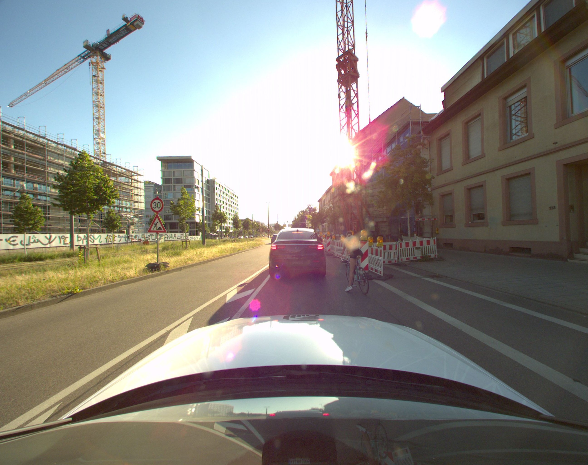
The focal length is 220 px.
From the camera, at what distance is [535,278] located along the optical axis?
20.8 feet

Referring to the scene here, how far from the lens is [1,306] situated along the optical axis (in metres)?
4.45

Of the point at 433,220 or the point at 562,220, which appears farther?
the point at 433,220

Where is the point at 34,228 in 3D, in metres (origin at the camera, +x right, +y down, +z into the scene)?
(-25.87, -0.30, 21.58)

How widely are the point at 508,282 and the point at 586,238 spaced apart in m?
5.31

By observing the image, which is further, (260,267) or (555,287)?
(260,267)

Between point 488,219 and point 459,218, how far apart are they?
1947 millimetres

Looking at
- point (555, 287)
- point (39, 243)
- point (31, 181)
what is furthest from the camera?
point (31, 181)

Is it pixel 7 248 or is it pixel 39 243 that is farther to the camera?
pixel 39 243

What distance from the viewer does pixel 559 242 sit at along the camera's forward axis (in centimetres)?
834

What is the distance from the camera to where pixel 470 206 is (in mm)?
12567

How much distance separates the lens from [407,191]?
1092 centimetres

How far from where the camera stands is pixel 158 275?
323 inches

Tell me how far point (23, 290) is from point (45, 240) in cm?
4392

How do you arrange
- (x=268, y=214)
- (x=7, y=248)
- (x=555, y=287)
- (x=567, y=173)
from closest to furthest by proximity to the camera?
(x=555, y=287)
(x=567, y=173)
(x=7, y=248)
(x=268, y=214)

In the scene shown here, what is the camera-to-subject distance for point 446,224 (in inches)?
567

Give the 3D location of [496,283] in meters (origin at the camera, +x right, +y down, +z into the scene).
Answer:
(5.60, 1.44, 6.22)

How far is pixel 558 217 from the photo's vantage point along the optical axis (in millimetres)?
8347

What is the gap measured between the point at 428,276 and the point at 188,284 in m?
7.92

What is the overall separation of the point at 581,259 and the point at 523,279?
3.87 metres

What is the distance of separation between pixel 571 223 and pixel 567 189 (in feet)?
4.17

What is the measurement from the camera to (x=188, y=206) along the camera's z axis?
21.5 metres

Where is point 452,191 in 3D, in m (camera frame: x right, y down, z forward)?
(9.64, -2.44, 13.78)
